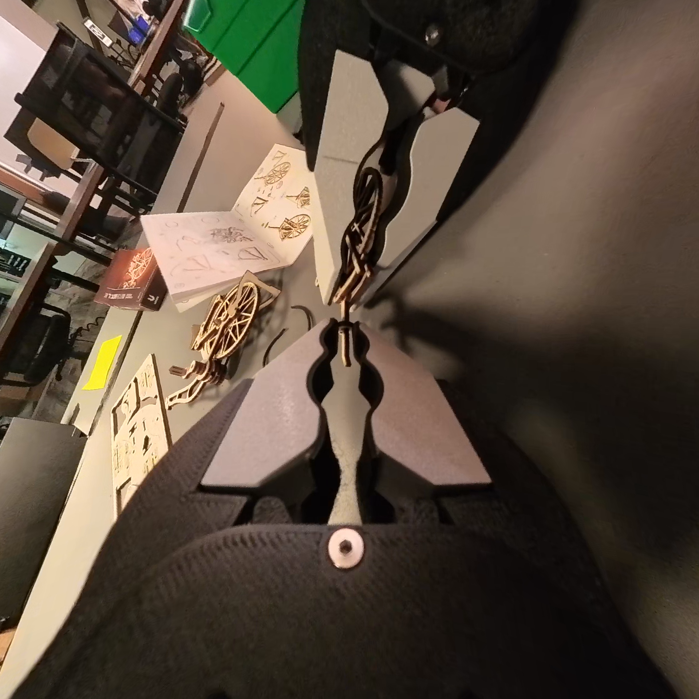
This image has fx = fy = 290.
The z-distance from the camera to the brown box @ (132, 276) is 41.7 centimetres.
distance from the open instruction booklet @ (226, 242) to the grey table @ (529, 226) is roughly 22.9 centimetres
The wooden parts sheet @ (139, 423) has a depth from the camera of 29.2 centimetres.
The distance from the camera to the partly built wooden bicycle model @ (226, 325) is 22.7 centimetres.
